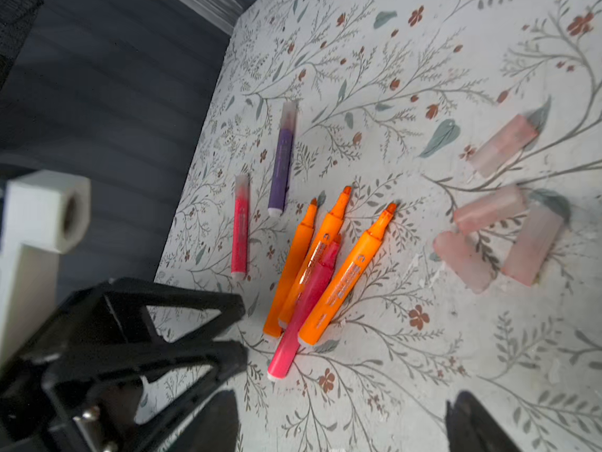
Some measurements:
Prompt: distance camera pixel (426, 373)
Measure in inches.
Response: 7.7

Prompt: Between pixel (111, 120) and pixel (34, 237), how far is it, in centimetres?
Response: 57.4

